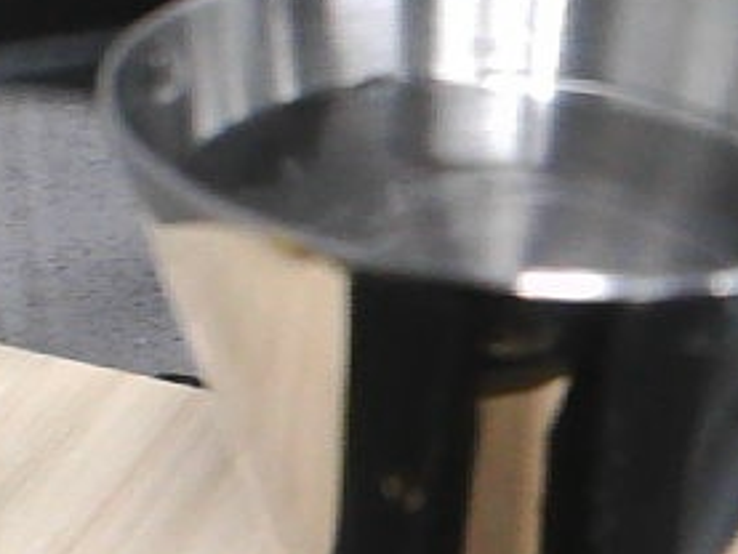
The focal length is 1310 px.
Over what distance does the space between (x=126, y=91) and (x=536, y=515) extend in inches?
1.61

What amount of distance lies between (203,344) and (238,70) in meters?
0.029

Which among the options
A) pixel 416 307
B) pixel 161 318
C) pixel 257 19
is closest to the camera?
pixel 416 307

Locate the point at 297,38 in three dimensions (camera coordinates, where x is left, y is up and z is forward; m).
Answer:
(0.005, 0.018, 0.102)

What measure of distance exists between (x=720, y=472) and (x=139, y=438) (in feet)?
0.848

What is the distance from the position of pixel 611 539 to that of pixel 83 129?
0.468 metres

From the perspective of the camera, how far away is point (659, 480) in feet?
0.218

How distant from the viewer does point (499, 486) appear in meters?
0.065

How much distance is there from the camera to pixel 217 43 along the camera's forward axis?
0.319 ft

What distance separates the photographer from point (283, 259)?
0.063 m

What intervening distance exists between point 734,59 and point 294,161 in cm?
3.6

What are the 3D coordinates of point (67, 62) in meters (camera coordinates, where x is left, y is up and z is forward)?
(0.041, 0.030, 0.185)

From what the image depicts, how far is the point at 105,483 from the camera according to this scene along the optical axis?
0.988ft

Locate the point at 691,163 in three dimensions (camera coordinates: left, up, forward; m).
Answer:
(-0.026, 0.009, 0.106)

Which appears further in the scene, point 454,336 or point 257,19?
point 257,19

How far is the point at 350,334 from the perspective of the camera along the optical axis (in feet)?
0.205

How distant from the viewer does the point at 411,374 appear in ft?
0.204

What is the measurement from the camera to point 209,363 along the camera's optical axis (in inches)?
3.06

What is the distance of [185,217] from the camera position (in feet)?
0.226

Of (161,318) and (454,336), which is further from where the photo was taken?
(161,318)

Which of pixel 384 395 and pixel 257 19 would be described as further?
pixel 257 19

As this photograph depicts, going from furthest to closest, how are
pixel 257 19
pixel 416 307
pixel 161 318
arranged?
pixel 161 318
pixel 257 19
pixel 416 307
